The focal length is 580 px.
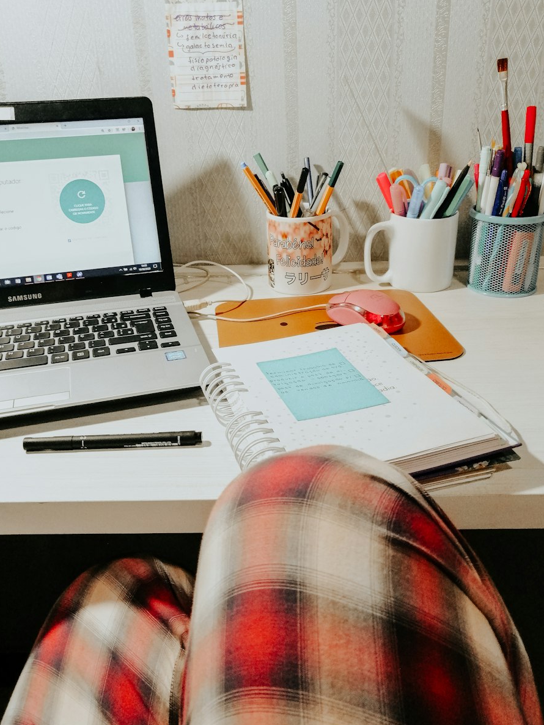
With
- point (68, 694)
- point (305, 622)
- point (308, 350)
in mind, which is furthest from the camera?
point (308, 350)

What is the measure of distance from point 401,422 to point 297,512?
0.19 meters

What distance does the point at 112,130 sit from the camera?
788mm

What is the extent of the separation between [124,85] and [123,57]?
39 mm

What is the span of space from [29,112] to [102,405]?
0.43m

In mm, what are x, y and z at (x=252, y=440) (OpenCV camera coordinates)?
(-18, 72, 539)

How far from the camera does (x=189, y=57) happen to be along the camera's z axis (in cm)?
86

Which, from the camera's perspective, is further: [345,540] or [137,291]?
[137,291]

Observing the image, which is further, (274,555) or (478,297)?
(478,297)

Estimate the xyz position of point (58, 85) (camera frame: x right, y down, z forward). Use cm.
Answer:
(-33, -43, 89)

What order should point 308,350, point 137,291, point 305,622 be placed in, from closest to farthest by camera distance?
point 305,622, point 308,350, point 137,291

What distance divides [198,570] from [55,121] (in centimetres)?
63

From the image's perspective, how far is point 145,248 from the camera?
0.84 meters

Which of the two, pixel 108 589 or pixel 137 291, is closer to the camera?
pixel 108 589

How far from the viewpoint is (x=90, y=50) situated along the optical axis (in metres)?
0.87

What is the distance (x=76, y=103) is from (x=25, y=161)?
102 millimetres

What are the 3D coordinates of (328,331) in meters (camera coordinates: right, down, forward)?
(0.07, -0.04, 0.72)

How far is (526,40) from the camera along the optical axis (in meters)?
0.84

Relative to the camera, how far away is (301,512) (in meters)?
0.38

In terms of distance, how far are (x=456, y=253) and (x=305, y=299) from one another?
30 cm

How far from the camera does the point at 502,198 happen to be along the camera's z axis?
2.65 ft

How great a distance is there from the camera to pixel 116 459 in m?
0.55

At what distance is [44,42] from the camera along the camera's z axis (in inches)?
34.1
